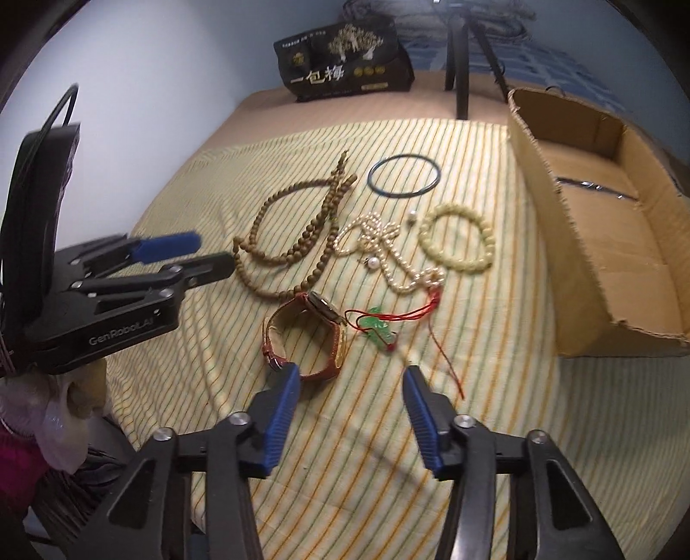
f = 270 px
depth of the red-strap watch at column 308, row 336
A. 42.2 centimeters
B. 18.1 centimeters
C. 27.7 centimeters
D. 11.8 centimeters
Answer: B. 18.1 centimeters
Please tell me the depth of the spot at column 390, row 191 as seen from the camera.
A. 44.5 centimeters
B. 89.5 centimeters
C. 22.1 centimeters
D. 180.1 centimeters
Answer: C. 22.1 centimeters
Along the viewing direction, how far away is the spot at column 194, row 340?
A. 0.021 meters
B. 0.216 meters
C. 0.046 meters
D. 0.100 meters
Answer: B. 0.216 meters
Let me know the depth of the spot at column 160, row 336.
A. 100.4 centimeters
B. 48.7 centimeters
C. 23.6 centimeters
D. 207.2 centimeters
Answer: C. 23.6 centimeters
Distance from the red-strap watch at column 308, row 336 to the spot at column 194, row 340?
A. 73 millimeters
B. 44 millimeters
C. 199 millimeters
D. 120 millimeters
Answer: D. 120 millimeters
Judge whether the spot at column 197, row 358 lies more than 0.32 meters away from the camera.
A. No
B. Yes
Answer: A. No
